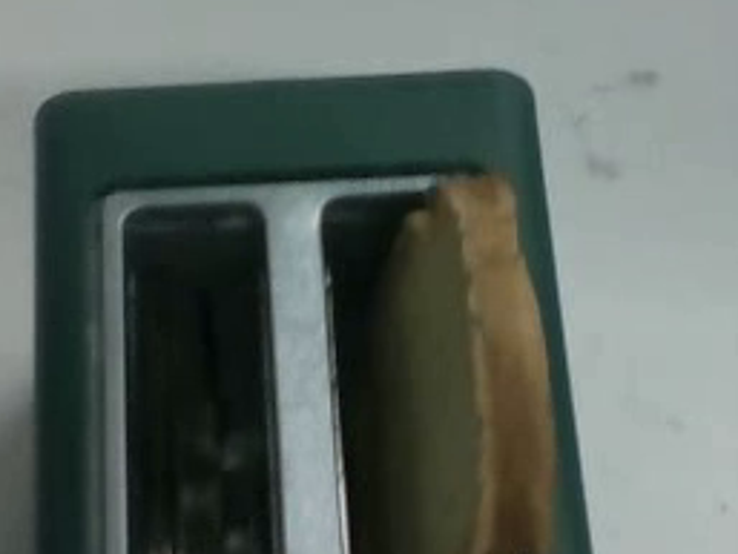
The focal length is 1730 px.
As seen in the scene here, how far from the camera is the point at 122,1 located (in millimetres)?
644

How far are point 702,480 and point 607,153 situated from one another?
0.125m

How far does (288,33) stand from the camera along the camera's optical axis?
25.15 inches

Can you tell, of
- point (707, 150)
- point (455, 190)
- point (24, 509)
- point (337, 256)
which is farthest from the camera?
point (707, 150)

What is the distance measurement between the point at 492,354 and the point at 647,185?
0.890 feet

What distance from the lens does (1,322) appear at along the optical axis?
23.08 inches

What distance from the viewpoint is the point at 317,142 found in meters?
0.430

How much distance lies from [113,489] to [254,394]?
0.092 meters

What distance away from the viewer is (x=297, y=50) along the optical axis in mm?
636

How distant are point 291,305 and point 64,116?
0.077 meters

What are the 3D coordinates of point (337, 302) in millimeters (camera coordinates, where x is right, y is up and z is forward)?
(-8, -7, 446)

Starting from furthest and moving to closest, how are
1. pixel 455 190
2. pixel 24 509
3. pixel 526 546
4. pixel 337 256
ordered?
pixel 24 509
pixel 337 256
pixel 455 190
pixel 526 546

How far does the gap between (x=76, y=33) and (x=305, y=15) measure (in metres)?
0.085

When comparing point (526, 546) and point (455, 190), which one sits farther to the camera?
point (455, 190)

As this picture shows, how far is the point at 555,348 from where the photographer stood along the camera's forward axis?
1.361 ft

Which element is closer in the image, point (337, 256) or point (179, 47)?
point (337, 256)

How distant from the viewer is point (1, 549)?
0.552m

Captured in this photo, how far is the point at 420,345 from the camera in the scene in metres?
0.402

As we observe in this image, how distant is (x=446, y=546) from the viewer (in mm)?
376

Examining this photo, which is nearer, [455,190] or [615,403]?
[455,190]

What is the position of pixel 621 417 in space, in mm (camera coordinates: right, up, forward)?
(83, -47, 575)

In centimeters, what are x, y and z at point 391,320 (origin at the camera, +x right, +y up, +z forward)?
(0.6, -1.1, 43.0)

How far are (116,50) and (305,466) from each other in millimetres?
281
